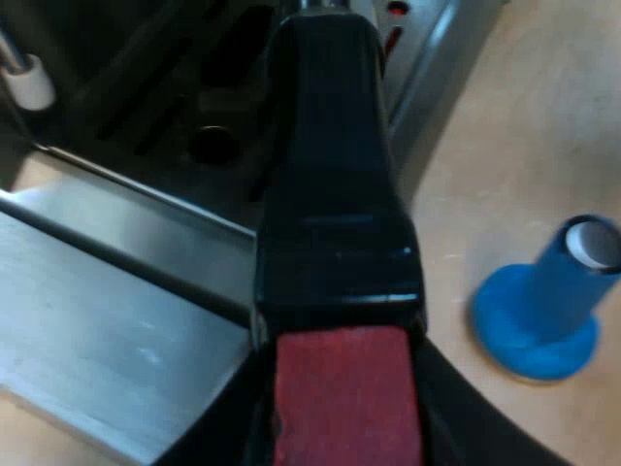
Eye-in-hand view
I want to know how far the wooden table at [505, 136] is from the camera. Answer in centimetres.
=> 31.0cm
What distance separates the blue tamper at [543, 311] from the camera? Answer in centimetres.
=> 21.6cm
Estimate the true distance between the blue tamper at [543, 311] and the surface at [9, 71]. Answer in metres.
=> 0.200m
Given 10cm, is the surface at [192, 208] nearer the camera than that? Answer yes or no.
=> no
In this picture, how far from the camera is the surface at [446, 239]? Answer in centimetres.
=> 27.4cm
